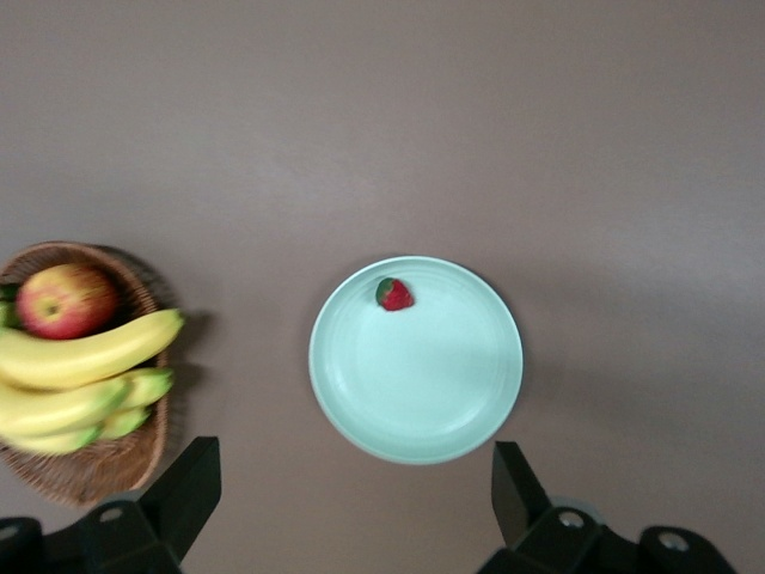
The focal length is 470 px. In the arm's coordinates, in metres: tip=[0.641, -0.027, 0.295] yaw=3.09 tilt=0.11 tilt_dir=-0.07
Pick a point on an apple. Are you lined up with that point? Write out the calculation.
Apple: pixel (62, 300)
Where the gripper would land: (409, 331)
Gap right in the picture ≈ -0.308 m
Gap up in the picture ≈ 0.037 m
Picture right, in the arm's axes = (cos(yaw), sin(yaw)) = (cos(3.09), sin(3.09)) = (-0.999, 0.052)
Picture up, in the arm's axes = (-sin(yaw), cos(yaw)) = (-0.052, -0.999)
Move = gap right × picture right + gap up × picture up = -0.308 × (-0.999, 0.052) + 0.037 × (-0.052, -0.999) = (0.306, -0.053) m
Goal = tip + move = (0.641, -0.027) + (0.306, -0.053) = (0.947, -0.080) m
Length of the move = √(0.306² + (-0.053)²) = 0.311 m
Lined up (within 0.02 m)? 0.311 ≥ 0.02, so no
